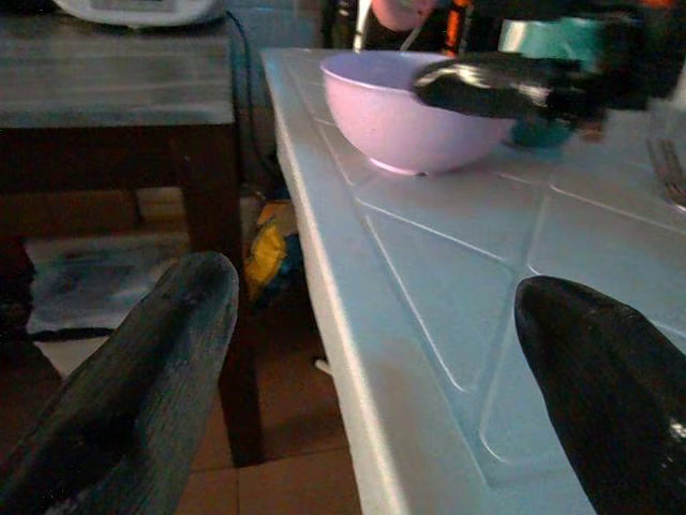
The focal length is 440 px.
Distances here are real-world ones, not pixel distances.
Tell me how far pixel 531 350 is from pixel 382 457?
0.210 ft

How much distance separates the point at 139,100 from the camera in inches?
16.28

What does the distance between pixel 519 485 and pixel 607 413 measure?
7.0 centimetres

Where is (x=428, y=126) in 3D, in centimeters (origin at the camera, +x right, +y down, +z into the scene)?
(4.7, -7.6, 25.0)

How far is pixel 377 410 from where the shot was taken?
0.472ft

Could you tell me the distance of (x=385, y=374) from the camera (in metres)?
0.156

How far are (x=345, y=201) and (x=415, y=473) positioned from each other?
0.561 feet

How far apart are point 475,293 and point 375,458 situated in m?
0.091

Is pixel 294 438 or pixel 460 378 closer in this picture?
pixel 460 378

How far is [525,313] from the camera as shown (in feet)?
0.311

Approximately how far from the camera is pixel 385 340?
0.170 m

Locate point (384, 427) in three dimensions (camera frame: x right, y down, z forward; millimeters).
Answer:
(12, 54, 139)

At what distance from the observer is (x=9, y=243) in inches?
37.19

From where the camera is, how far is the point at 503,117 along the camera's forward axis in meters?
0.191

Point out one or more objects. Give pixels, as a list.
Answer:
- bowl [413,107]

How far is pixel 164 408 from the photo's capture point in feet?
0.209

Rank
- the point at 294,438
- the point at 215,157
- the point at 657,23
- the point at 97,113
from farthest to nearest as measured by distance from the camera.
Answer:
the point at 294,438 > the point at 215,157 > the point at 97,113 > the point at 657,23

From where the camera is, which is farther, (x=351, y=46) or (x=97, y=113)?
(x=351, y=46)
